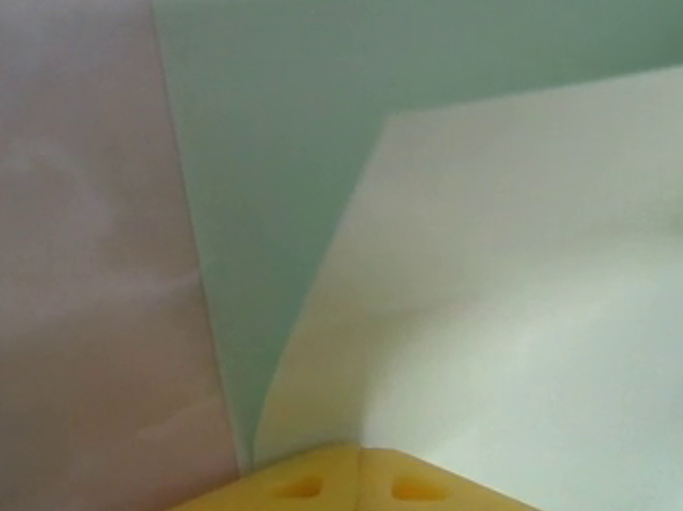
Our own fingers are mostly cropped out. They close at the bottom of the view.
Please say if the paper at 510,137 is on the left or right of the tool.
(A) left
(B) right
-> B
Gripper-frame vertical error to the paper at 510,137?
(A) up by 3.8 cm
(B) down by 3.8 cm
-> A
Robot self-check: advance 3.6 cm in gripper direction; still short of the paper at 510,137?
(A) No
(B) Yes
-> A
